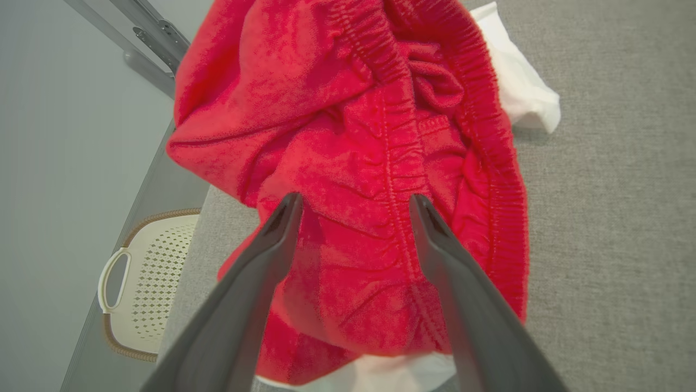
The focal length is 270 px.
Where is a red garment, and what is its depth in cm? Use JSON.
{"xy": [337, 109], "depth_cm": 12.0}
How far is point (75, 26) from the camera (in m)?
0.475
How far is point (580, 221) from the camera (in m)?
0.135
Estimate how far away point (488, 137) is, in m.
0.125
